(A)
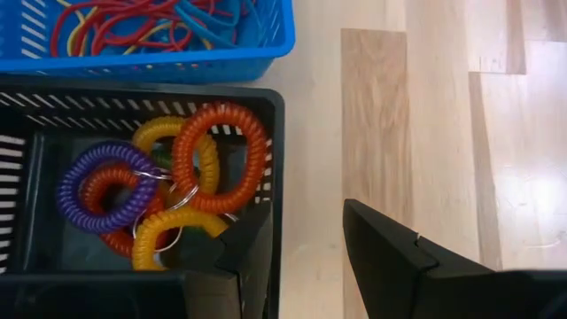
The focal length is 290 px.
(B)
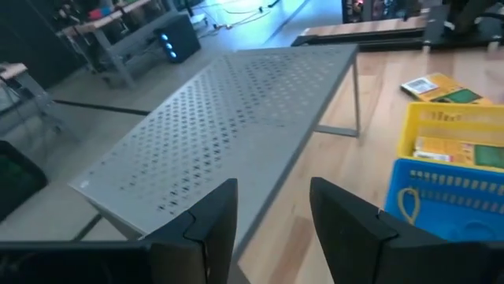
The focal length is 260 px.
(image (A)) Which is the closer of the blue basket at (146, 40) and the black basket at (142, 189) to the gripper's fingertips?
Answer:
black basket
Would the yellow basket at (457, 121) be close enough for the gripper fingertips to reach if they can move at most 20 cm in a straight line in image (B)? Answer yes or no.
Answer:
no
